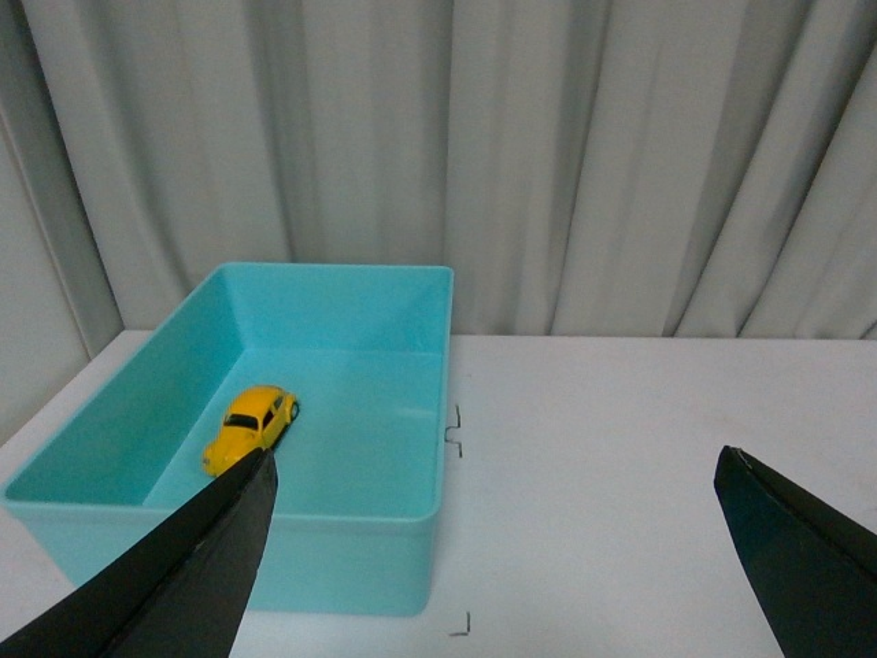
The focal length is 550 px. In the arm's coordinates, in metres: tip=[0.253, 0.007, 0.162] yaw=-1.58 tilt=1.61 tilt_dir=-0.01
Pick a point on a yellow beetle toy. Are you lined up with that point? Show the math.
Yellow beetle toy: at (250, 427)
Going straight down, the gripper lands: below the picture
Offset right in the picture ≈ -0.149 m
Offset up in the picture ≈ 0.259 m
Picture right, in the arm's axes = (cos(yaw), sin(yaw)) = (cos(-1.58), sin(-1.58)) = (-0.009, -1.000)
Picture up, in the arm's axes = (-sin(yaw), cos(yaw)) = (1.000, -0.009)
Move = offset right × picture right + offset up × picture up = -0.149 × (-0.009, -1.000) + 0.259 × (1.000, -0.009) = (0.260, 0.147) m
Target = tip + move = (0.253, 0.007) + (0.260, 0.147) = (0.513, 0.154) m
Distance to move = √(0.260² + 0.147²) = 0.299 m
Lined up (within 0.02 m)? 0.299 ≥ 0.02, so no
